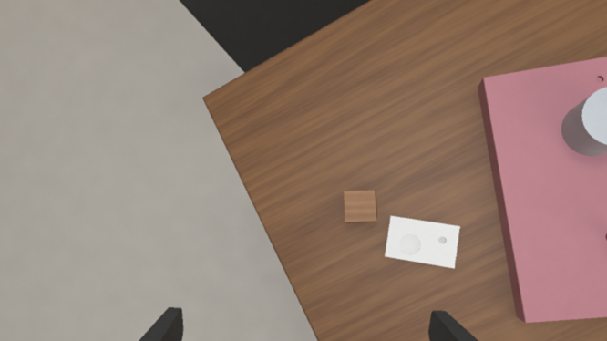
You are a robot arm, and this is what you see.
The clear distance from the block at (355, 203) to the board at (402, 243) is 1 centimeter.
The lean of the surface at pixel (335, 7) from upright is 0°.
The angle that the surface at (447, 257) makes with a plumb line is 90°.
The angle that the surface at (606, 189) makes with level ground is 0°.
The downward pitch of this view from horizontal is 76°.
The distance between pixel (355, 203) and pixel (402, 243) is 6 centimeters.
